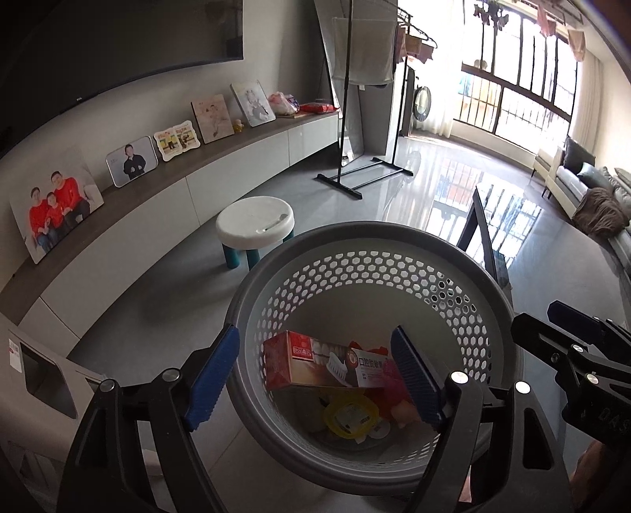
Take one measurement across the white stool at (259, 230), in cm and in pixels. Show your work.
Physical size ≈ 23.6 cm
Edges: (221, 242), (294, 219)
Size in the image = √((294 − 221)² + (242 − 219)²) = 77 px
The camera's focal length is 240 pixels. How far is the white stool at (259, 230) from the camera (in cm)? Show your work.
Distance = focal length × physical size ÷ size in the image = 240 × 23.6 ÷ 77 = 73.6 cm
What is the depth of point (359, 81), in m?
0.911
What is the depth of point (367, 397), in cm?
30.7
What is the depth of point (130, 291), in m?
0.749
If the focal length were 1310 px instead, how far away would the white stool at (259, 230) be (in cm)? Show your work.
Distance = focal length × physical size ÷ size in the image = 1310 × 23.6 ÷ 77 = 401.5 cm
